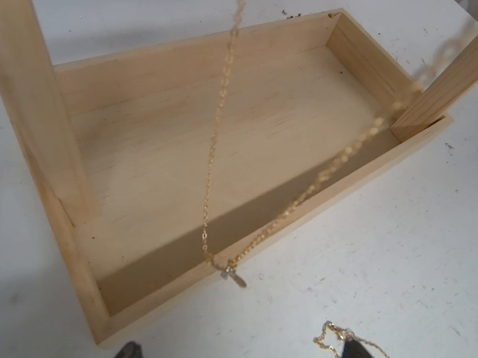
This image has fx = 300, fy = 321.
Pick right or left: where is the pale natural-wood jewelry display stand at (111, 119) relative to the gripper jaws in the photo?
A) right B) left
B)
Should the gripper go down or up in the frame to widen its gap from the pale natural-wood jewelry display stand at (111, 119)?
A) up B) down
B)
